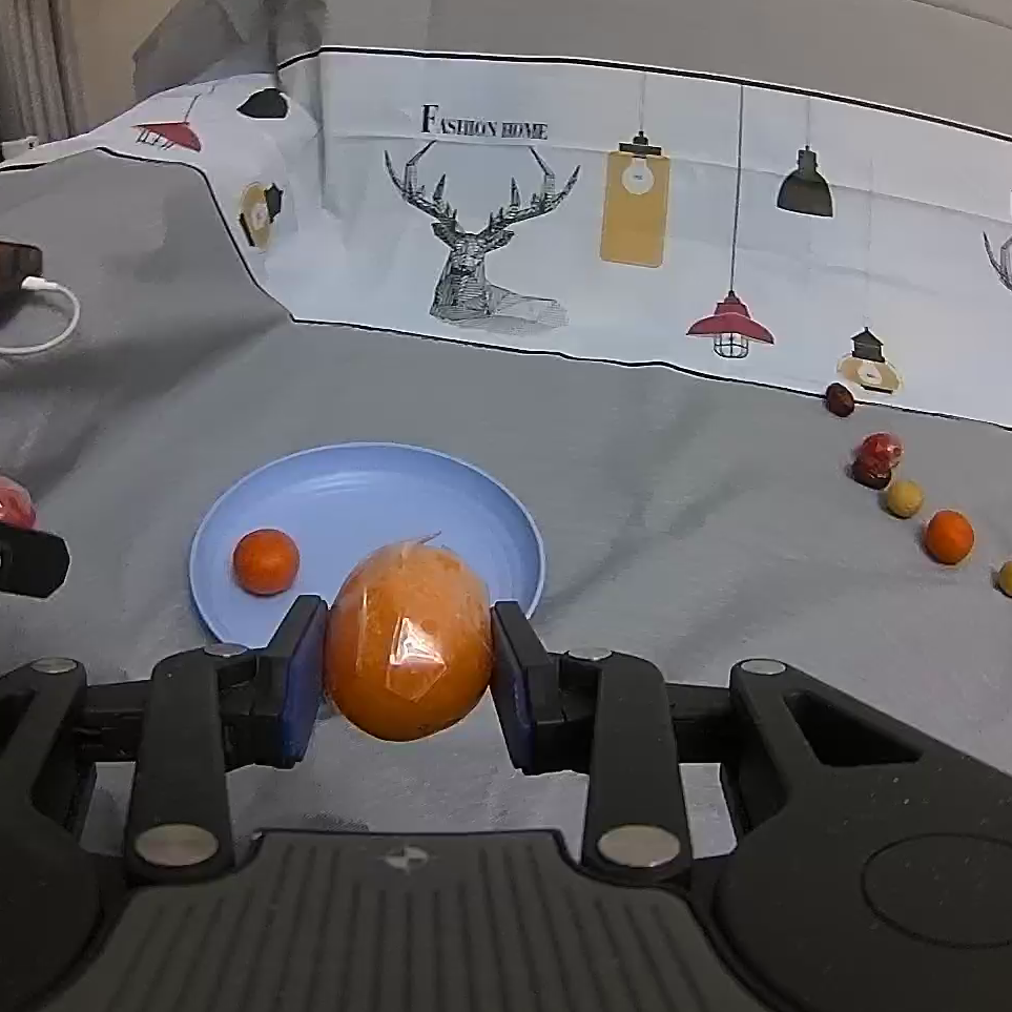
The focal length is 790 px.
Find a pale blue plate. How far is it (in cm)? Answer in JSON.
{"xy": [350, 500], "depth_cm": 51.0}
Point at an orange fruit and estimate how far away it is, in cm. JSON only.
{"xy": [268, 557], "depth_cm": 43.7}
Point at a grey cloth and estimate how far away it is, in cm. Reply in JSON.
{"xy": [700, 515], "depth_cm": 50.3}
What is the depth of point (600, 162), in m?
0.725
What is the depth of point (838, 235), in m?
0.668
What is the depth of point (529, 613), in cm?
40.8
